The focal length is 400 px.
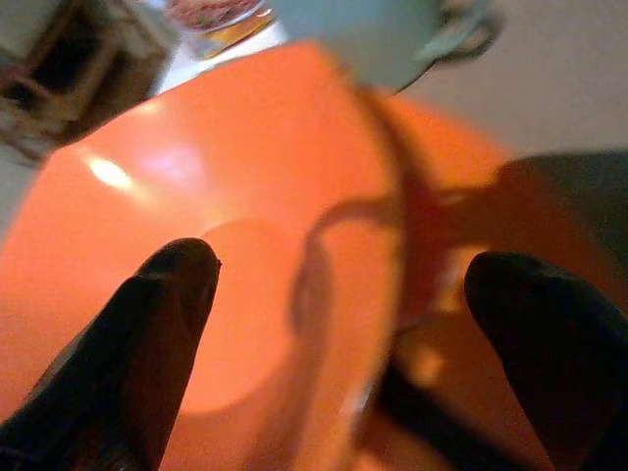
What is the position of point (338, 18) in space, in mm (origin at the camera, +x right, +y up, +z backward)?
(10, 87, -162)

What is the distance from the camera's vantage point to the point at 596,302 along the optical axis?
68 millimetres

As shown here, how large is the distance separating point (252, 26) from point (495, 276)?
0.287m

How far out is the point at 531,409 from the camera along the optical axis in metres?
0.079

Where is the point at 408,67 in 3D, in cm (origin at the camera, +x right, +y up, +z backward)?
(4.8, 8.2, -19.9)

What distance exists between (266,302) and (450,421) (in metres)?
0.089

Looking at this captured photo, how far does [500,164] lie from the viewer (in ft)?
0.531

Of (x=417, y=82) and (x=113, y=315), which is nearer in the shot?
(x=113, y=315)

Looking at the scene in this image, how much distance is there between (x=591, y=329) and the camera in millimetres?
64

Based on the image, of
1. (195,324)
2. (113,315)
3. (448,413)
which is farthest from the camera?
(448,413)

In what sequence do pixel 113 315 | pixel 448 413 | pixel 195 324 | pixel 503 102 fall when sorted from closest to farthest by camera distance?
pixel 113 315, pixel 195 324, pixel 448 413, pixel 503 102

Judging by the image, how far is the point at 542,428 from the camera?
0.075 meters

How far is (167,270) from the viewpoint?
7.9 cm

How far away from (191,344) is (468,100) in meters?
0.166

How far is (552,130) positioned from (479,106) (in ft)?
0.114

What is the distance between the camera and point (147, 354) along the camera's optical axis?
65mm

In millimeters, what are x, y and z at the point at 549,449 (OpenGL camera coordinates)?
(44, -41, -74)

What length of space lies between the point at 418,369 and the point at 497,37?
0.167 m

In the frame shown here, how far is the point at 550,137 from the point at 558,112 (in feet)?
0.044

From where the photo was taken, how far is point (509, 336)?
8.5 centimetres

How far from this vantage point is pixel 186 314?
8.4cm

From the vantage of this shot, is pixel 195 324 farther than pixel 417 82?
No

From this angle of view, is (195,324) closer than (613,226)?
Yes
